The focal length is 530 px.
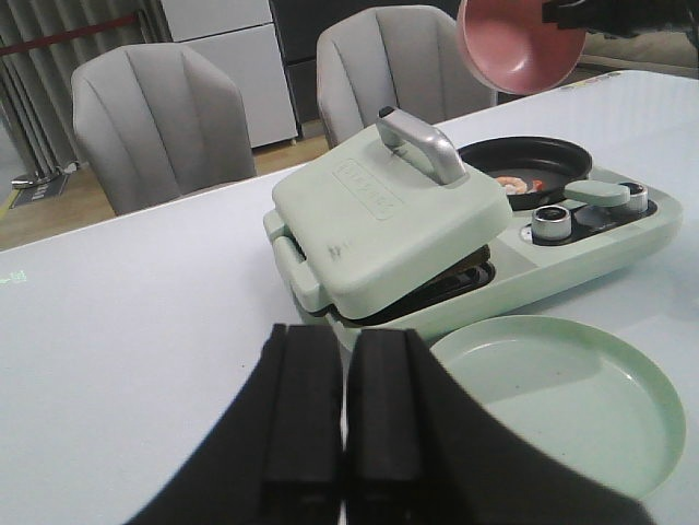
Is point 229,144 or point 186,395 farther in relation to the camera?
point 229,144

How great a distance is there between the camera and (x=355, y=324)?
0.428m

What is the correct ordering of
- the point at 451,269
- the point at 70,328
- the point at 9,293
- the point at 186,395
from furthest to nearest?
the point at 9,293 > the point at 70,328 > the point at 186,395 > the point at 451,269

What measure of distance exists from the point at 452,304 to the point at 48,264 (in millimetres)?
601

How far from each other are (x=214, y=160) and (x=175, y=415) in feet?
4.434

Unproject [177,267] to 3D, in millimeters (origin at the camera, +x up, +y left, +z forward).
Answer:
(-37, 222, 689)

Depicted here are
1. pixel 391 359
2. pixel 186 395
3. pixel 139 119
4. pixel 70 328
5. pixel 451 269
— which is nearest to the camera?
pixel 391 359

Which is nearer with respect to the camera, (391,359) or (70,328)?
(391,359)

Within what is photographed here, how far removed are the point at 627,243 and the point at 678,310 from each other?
7.0cm

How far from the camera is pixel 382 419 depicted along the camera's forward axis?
0.085m

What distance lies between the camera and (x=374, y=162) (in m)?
0.536

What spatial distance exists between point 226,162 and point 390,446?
1.711 meters

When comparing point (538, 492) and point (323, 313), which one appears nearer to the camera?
point (538, 492)

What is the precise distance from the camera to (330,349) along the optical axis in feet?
0.333

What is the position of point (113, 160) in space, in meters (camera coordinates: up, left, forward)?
(0.219, 0.667, 1.514)

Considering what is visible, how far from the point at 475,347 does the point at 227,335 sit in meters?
0.248

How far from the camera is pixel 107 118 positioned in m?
1.529

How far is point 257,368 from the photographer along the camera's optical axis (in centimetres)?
9.5

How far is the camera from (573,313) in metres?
0.480

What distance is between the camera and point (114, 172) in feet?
4.976

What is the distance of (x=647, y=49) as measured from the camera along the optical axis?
1468mm

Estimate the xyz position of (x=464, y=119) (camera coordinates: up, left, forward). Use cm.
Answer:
(22.1, -21.3, 100.1)

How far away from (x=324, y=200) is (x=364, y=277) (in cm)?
13.8
